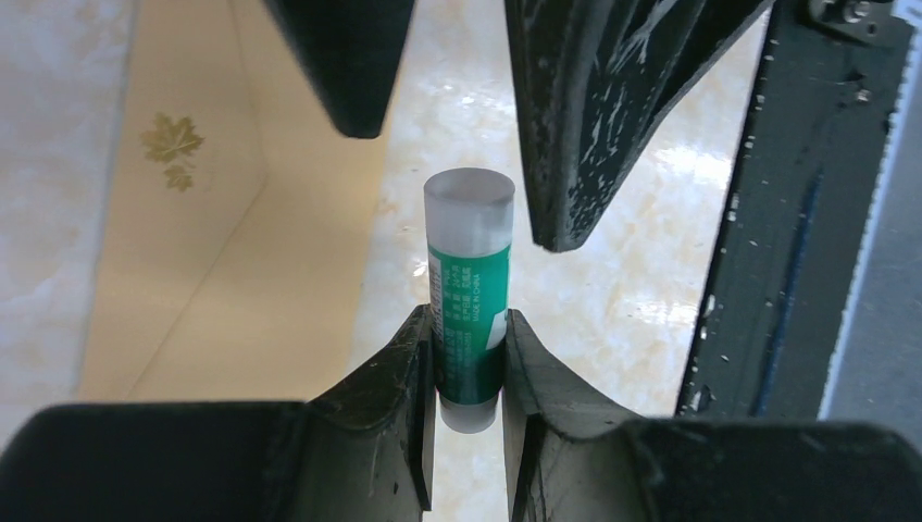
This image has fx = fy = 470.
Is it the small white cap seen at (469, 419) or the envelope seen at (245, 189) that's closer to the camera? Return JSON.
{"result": "small white cap"}
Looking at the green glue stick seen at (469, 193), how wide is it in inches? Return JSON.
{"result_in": 0.7}
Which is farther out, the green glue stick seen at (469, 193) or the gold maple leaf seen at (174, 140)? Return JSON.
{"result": "gold maple leaf"}
